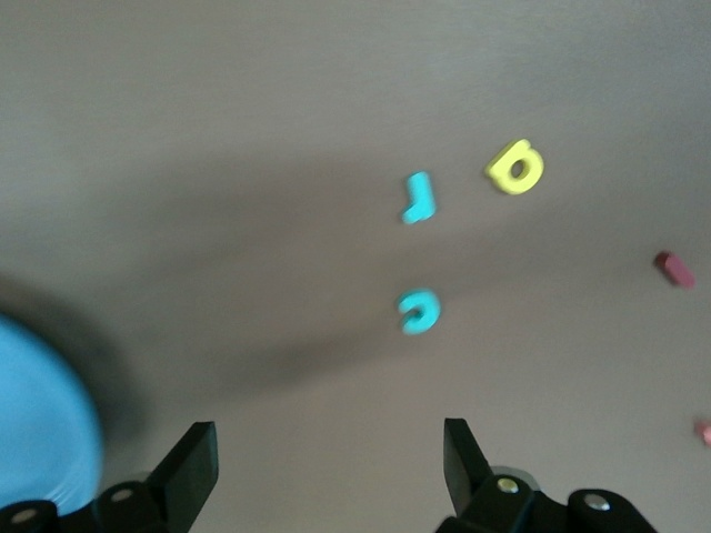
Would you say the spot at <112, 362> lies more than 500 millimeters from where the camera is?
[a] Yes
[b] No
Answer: [b]
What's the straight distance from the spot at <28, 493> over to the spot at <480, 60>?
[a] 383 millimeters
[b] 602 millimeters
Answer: [a]
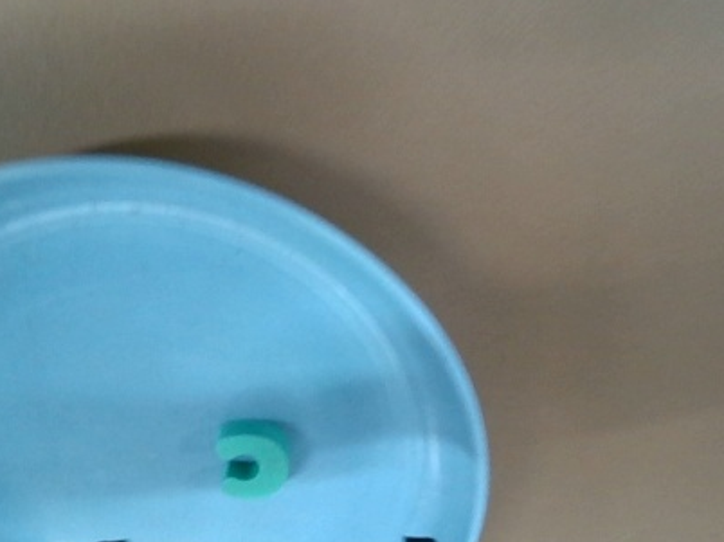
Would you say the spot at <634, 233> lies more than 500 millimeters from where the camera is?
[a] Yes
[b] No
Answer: [b]
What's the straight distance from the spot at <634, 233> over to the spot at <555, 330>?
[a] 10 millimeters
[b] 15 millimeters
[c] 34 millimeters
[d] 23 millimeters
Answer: [c]
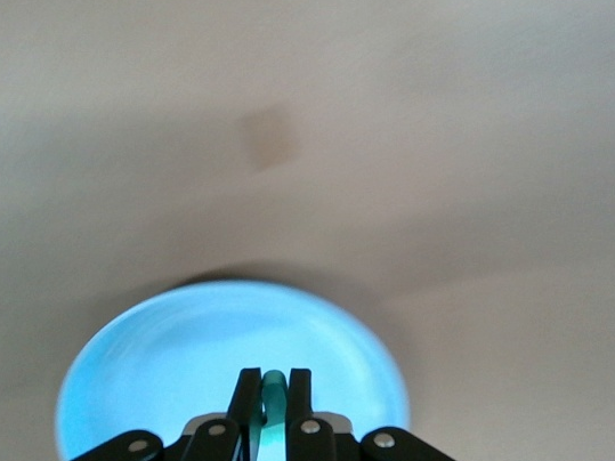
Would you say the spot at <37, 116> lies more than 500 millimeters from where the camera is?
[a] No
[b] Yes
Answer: [a]
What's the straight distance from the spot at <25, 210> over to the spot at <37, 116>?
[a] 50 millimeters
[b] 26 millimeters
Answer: [a]
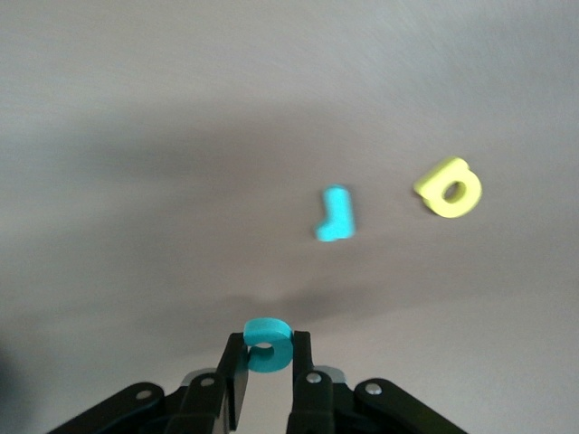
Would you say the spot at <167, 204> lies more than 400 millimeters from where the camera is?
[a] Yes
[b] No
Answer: [b]
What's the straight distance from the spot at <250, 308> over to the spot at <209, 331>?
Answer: 27 millimeters
